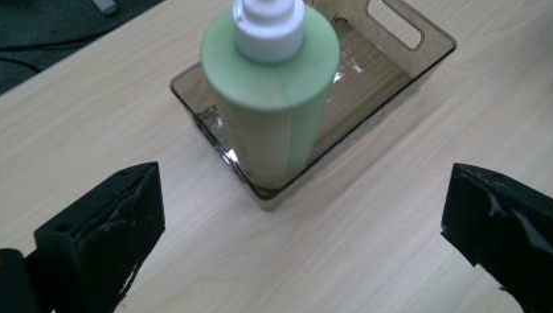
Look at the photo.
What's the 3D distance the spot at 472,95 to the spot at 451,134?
roughly 0.066 m
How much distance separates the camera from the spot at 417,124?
roughly 0.347 m
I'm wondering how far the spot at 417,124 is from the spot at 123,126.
roughly 0.358 m
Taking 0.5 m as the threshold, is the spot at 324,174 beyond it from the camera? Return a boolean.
false
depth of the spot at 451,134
roughly 0.343 m
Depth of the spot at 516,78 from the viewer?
roughly 0.372 m
